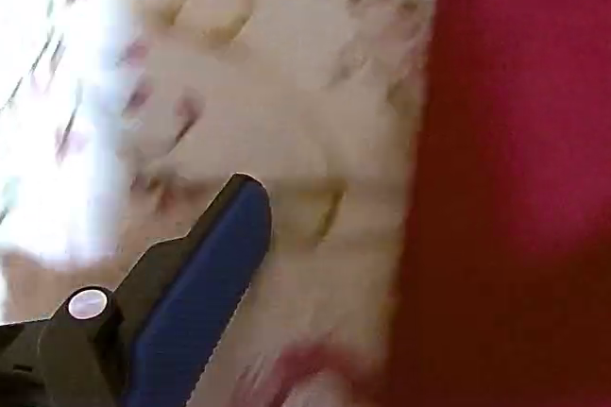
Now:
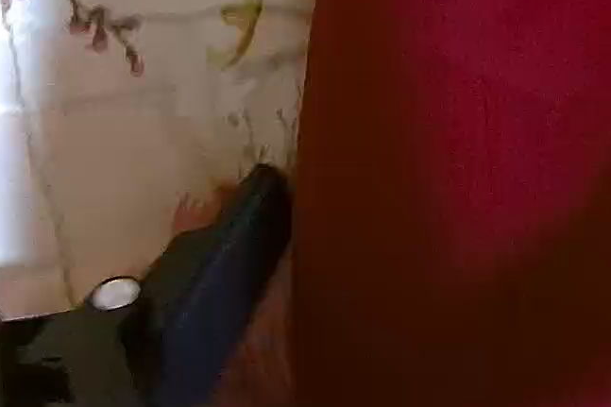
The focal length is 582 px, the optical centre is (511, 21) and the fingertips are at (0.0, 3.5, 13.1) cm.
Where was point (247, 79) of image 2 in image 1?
[330, 265]
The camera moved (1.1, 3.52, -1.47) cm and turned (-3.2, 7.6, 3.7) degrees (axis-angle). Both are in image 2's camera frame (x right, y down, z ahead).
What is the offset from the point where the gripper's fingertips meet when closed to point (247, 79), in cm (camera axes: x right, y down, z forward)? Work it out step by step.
Match in image 1: (330, 265)
Lens distortion: too large to triangulate
Depth by eye ≈ 12.3 cm
Right of the camera ≈ -6.0 cm
Down from the camera ≈ 1.3 cm
From the fingertips = (right, down, depth) - fingertips = (-6.0, 1.3, 12.3) - (0.0, 3.5, 13.1) = (-6.0, -2.2, -0.8) cm
Between the fingers? no
